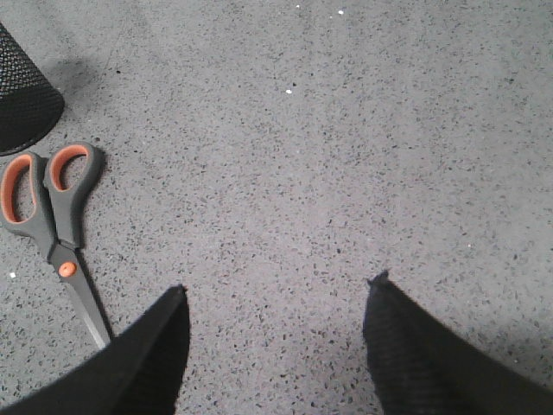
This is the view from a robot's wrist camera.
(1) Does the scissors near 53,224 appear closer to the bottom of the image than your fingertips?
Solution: no
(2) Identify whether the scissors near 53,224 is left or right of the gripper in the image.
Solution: left
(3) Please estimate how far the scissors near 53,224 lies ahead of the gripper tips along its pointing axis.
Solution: roughly 171mm
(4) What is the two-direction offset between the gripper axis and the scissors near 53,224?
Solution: left by 154mm and down by 48mm
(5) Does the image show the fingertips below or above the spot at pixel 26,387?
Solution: above
